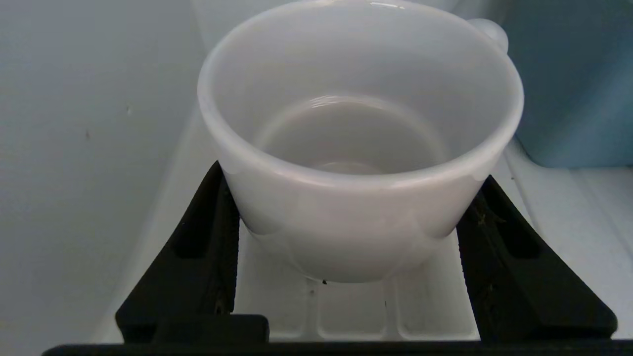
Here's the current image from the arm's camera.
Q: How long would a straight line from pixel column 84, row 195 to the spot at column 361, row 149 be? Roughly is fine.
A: They're about 13 cm apart.
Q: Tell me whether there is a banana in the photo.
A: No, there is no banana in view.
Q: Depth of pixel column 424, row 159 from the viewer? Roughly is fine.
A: Depth: 12 cm.
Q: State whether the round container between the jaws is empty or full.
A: The container is empty.
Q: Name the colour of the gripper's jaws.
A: Black
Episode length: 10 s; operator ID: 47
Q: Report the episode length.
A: The episode length is 10 s.
